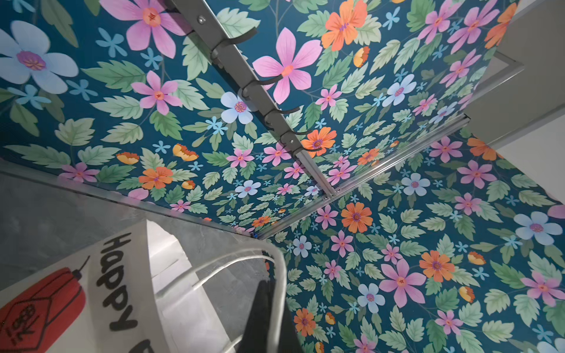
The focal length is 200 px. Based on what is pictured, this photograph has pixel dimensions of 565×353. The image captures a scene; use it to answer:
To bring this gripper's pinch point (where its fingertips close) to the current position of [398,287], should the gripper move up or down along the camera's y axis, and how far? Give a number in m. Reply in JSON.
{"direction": "down", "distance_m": 0.292}

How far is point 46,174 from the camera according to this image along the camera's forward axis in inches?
14.61

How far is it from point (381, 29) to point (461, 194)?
1.982 feet

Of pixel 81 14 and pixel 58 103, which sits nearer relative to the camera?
pixel 81 14

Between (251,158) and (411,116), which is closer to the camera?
(251,158)

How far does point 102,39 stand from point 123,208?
0.323m

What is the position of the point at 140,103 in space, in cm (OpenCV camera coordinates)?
(-23.2, -12.6, 35.0)

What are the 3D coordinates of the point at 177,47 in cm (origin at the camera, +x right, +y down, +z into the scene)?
(-14.5, -19.2, 30.4)

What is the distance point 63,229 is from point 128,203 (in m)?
0.141

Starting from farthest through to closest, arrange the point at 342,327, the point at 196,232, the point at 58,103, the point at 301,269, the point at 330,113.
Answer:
the point at 301,269
the point at 342,327
the point at 196,232
the point at 330,113
the point at 58,103

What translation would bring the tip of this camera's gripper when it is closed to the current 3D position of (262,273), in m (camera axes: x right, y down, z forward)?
(-0.037, 0.313, 0.720)

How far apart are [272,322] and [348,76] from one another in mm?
479

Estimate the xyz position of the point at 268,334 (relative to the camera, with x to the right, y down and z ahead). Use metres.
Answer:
(-0.001, 0.047, 0.064)

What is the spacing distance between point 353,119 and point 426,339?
0.655 metres

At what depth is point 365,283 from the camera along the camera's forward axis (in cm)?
71.6

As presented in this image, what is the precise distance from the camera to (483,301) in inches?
21.97

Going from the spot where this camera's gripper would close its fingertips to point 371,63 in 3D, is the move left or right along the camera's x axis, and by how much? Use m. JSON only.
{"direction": "right", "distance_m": 0.218}

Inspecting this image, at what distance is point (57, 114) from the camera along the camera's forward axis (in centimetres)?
31.7

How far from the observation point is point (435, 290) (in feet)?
2.017

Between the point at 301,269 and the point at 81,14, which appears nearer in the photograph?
the point at 81,14

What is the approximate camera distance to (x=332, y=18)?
0.334 metres

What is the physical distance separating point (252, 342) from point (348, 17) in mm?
438

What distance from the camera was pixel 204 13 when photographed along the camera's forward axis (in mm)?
251

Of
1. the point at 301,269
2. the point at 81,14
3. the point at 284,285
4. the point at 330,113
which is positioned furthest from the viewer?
the point at 301,269

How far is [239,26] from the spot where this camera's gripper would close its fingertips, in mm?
347

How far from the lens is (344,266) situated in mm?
770

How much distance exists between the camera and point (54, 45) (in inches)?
10.21
